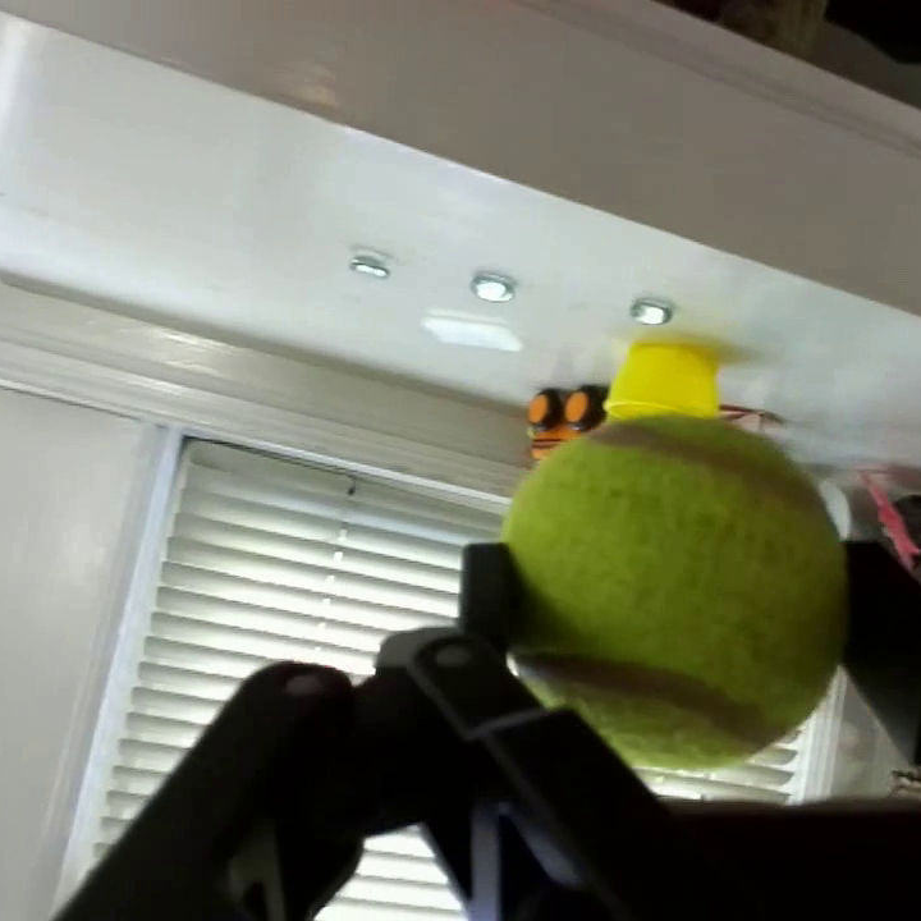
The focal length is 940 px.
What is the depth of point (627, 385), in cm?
49.0
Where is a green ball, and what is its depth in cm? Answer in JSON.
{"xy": [678, 563], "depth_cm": 13.9}
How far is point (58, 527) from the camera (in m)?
0.690
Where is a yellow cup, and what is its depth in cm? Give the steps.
Location: (665, 380)
Edges: (613, 380), (717, 377)
Apparent size = sqrt((717 - 613)**2 + (380 - 377)**2) = 104 px
True size ~ 5.3 cm
Distance = focal length * true size / apparent size = 940 * 5.3 / 104 = 47.9 cm
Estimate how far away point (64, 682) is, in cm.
68.7
